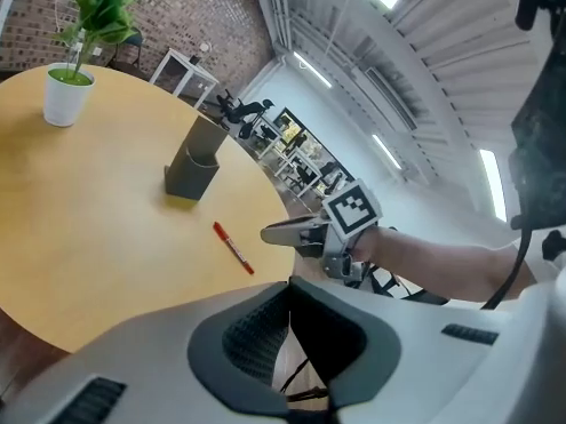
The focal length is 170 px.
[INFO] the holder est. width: 3.5 in.
